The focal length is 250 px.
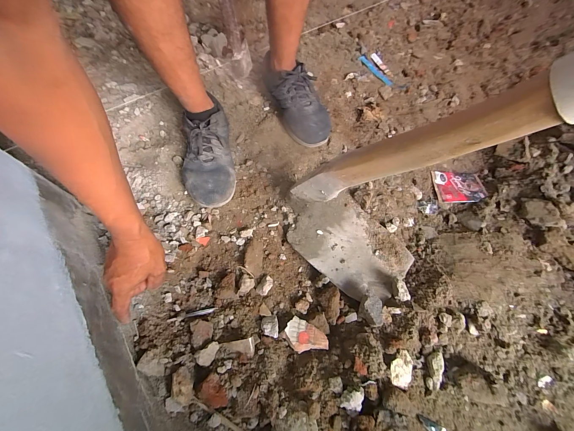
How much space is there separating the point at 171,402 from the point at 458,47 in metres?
1.13

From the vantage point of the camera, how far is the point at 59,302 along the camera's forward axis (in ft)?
0.99

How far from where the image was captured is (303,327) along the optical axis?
1.386 feet

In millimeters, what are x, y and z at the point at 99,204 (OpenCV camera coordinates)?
(-219, -13, 296)

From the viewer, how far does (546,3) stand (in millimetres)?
854

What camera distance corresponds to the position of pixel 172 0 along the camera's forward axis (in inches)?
14.92

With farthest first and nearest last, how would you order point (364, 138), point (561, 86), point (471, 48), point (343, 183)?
point (471, 48)
point (364, 138)
point (343, 183)
point (561, 86)

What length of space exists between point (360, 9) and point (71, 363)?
1115 millimetres

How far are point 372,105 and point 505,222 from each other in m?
0.41

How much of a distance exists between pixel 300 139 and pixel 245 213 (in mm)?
219

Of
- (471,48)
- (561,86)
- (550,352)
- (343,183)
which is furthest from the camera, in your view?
(471,48)

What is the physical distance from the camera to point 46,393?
0.730 ft

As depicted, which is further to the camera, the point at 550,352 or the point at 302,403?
the point at 550,352

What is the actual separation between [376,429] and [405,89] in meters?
0.76

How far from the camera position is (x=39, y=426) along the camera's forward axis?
0.20 m

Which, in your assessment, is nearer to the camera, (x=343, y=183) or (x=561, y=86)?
(x=561, y=86)

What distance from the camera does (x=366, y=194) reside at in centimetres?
53.5

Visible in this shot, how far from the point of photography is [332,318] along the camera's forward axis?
17.24 inches

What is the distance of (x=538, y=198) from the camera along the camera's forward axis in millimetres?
515

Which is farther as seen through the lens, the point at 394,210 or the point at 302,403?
the point at 394,210

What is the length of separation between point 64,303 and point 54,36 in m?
0.28

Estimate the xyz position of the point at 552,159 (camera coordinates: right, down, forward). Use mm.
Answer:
(579, -122, 554)

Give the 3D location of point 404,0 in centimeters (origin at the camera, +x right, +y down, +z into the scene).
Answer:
(39.3, -72.1, 85.1)
